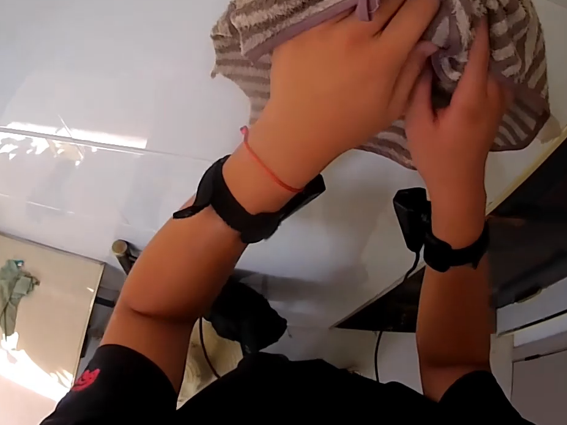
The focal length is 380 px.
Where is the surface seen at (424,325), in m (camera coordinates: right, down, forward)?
(0.161, 0.132, 0.394)

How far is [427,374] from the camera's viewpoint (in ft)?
1.315

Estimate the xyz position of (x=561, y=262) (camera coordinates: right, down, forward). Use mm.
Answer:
(1021, 217, 1094)

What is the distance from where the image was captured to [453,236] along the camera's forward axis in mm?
314

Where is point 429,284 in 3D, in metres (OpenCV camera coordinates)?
(0.155, 0.079, 0.376)

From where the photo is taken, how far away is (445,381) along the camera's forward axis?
1.171 feet

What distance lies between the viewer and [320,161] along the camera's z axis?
255mm

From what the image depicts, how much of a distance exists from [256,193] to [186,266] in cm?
9.6

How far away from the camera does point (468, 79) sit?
9.06 inches

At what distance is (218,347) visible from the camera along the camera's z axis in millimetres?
1081

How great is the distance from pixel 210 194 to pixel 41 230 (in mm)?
1176

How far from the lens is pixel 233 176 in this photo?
277 mm

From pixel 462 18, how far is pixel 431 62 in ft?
0.206

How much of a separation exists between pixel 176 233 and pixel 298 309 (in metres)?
1.338

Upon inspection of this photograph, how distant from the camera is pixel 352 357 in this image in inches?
60.39

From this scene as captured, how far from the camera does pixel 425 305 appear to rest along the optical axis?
0.388 metres
